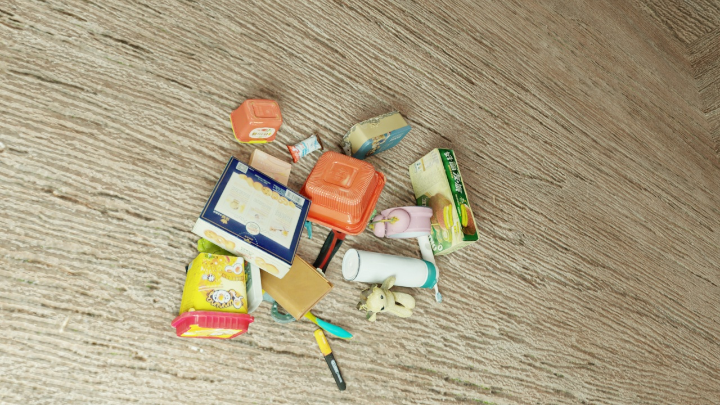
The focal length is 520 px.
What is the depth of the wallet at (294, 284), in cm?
97.1
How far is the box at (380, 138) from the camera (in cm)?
123.5
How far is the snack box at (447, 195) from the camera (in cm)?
124.8
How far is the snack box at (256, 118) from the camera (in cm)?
106.9
